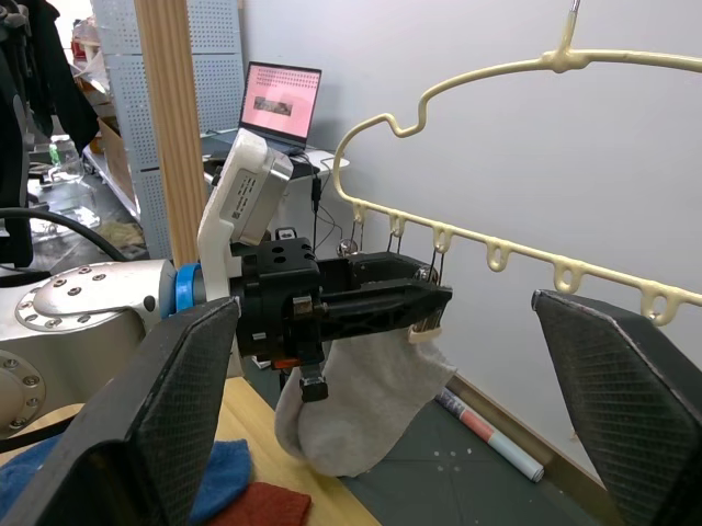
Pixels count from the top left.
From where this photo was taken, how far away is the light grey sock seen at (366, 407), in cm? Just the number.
34.3
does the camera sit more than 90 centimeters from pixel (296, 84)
yep
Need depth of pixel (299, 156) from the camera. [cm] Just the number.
122.0
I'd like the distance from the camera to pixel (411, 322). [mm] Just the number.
226
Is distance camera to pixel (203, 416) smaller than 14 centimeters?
yep
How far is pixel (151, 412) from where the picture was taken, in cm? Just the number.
6.2
